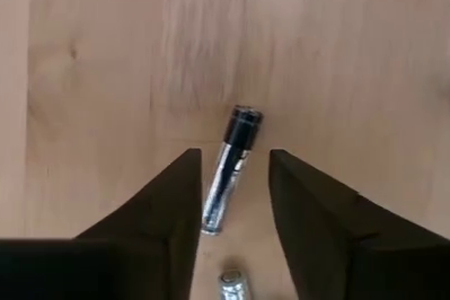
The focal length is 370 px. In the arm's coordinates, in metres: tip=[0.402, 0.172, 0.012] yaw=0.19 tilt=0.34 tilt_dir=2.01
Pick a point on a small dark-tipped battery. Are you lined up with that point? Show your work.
Small dark-tipped battery: at (229, 170)
Spot straight below the gripper: (243, 160)
Gap right in the image ≈ -0.004 m
Gap up in the image ≈ -0.003 m
Image right, in the arm's axes = (cos(yaw), sin(yaw)) = (cos(0.19), sin(0.19)) = (0.982, 0.189)
Image up, in the arm's axes = (-sin(yaw), cos(yaw)) = (-0.189, 0.982)
Move = gap right * image right + gap up * image up = -0.004 * (0.982, 0.189) + (-0.003) * (-0.189, 0.982) = (-0.003, -0.004) m
Goal = tip + move = (0.402, 0.172) + (-0.003, -0.004) = (0.399, 0.168) m
Length of the move = sqrt((-0.003)^2 + (-0.004)^2) = 0.005 m
Lined up (within 0.02 m)? 0.005 < 0.02, so yes
